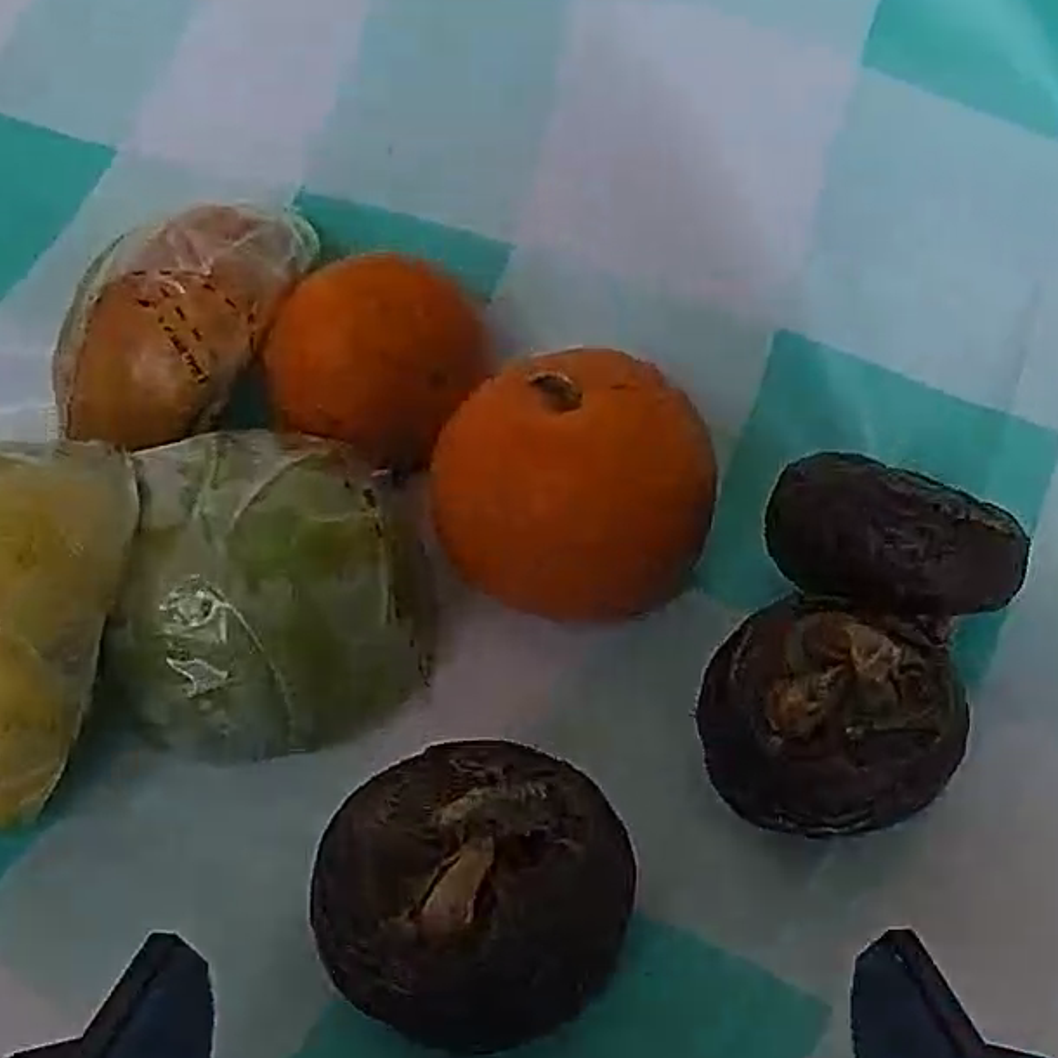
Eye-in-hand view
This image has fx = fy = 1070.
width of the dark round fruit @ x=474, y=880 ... 1.5 in
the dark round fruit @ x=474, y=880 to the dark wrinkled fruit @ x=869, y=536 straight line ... 2.9 in
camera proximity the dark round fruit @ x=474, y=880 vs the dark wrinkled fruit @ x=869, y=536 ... The dark round fruit
